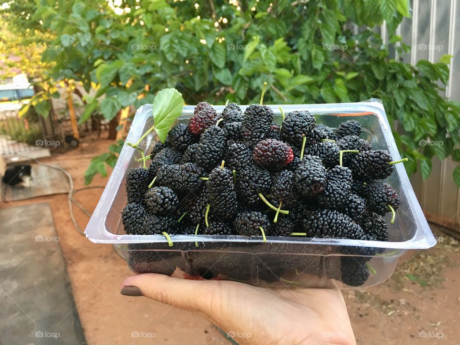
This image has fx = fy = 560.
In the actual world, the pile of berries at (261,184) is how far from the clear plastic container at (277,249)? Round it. It comes to 4 cm.
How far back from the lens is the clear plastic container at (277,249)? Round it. Approximately 30 cm.
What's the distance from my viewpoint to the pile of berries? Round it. I'd estimate 31 cm.
